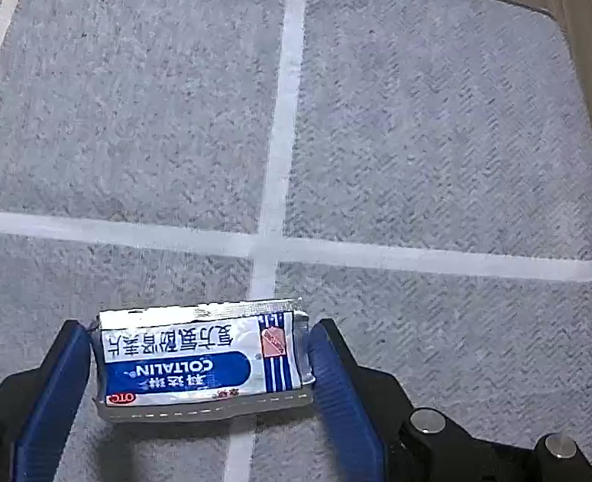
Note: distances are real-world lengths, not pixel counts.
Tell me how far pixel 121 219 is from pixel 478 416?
131 millimetres

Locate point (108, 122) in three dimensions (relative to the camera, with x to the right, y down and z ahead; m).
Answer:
(-0.061, -0.040, 0.144)

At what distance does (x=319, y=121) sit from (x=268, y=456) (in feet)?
0.346

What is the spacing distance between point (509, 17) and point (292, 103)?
0.106 meters

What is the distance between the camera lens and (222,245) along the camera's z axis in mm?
141

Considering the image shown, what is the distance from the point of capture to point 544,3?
472 millimetres

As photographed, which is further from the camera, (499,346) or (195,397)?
(499,346)

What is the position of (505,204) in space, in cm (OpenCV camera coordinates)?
(7.3, -1.1, 15.0)

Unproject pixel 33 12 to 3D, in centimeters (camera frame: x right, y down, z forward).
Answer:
(-10.0, -9.1, 14.9)

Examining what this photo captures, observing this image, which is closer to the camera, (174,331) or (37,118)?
(174,331)

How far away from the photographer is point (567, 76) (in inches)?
6.48

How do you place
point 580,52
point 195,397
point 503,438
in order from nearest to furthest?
point 195,397 < point 503,438 < point 580,52

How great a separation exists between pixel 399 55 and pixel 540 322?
0.341 ft

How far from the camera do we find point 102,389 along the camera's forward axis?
0.106m

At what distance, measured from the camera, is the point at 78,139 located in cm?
14.2

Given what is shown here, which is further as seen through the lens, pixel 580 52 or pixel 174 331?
pixel 580 52

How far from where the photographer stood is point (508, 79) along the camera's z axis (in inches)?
6.30

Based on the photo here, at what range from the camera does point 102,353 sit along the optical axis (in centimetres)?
10.8

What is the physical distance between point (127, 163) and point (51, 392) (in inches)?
3.34

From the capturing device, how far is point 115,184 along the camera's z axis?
0.462 feet

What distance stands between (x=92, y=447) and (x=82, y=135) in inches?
4.03

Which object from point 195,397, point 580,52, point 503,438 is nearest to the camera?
point 195,397

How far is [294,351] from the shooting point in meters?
0.119
